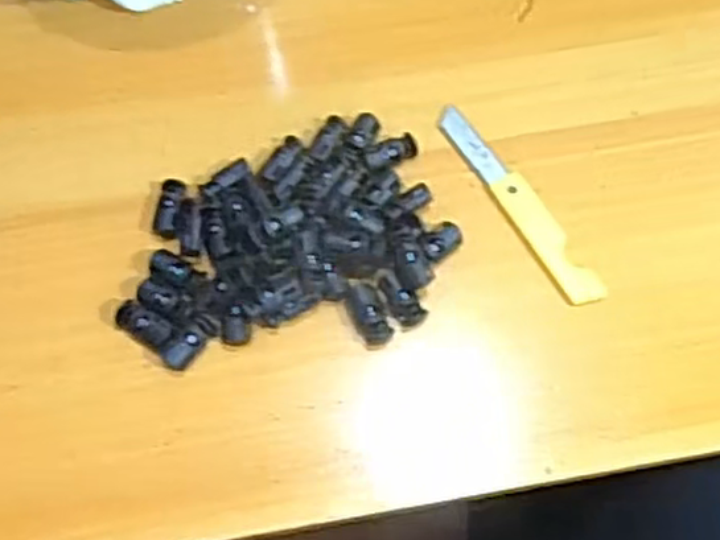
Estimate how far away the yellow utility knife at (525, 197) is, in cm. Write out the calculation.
Edge pixels: (448, 107), (593, 303)
Real size parallel to the image plane ≈ 11.8 cm
Size in pixels = √((593 - 448)² + (303 - 107)²) = 244 px
Focal length ≈ 910 px
Depth = focal length × real size / size in pixels = 910 × 11.8 / 244 = 44.0 cm
